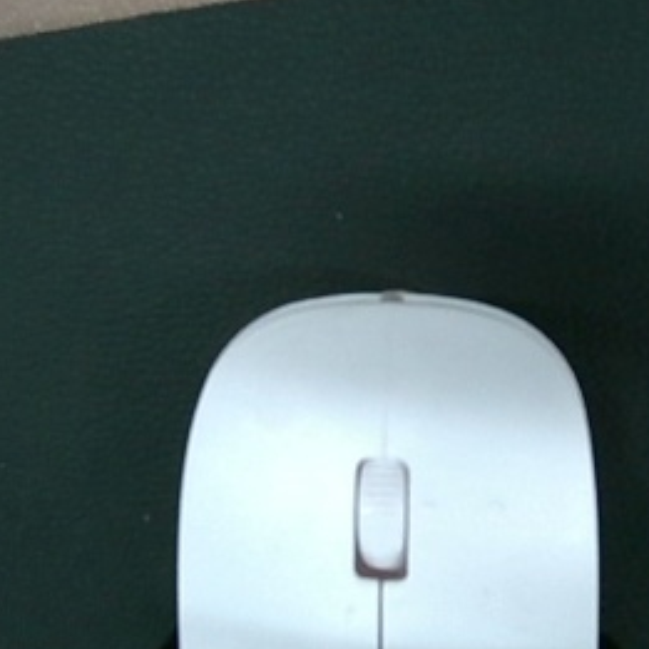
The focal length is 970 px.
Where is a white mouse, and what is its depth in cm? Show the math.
Location: (389, 523)
Edges: (180, 614), (598, 614)
Size in pixels = 598 - 180 = 418 px
Actual size ≈ 5.5 cm
Distance from the camera = focal length × actual size / size in pixels = 970 × 5.5 / 418 = 12.8 cm
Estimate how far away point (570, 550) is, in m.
0.122
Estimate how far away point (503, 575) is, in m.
0.122
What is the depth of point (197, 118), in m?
0.153
